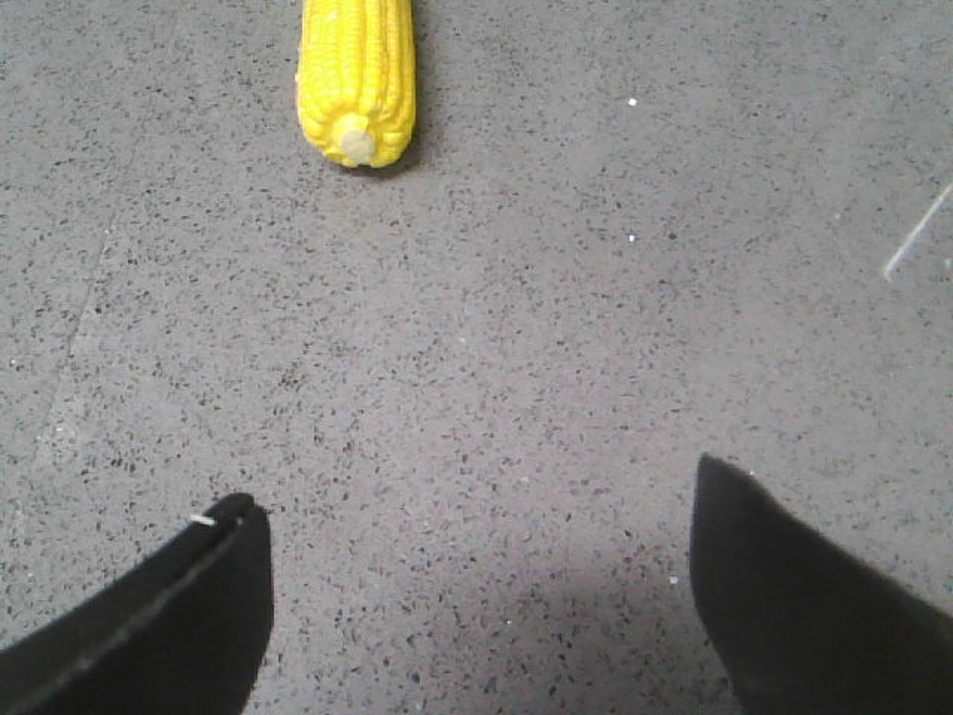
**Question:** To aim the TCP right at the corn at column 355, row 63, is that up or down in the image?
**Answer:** up

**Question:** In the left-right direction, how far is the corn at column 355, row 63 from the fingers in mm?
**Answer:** left by 52 mm

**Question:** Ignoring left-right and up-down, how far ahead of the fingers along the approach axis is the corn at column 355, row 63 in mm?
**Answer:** 219 mm

